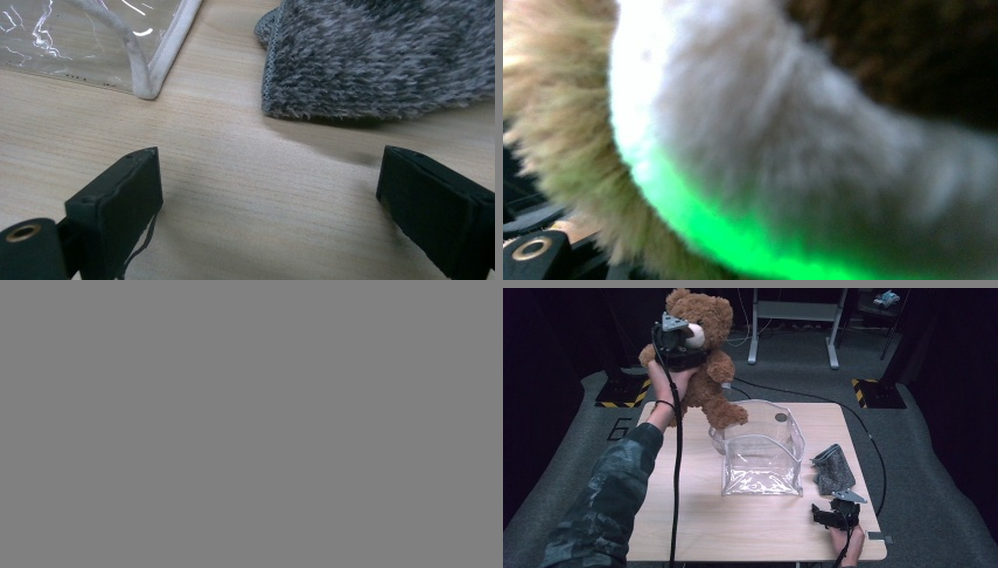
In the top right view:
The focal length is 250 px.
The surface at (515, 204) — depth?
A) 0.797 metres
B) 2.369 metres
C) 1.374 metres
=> C)
